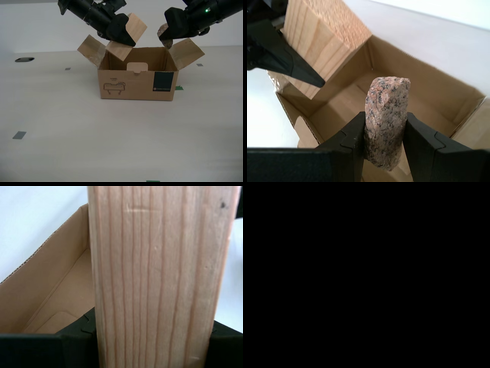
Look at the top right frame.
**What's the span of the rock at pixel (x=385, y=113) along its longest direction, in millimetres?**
57 millimetres

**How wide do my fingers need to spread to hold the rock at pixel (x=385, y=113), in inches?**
1.0 inches

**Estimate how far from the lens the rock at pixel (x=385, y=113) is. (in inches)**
3.1 inches

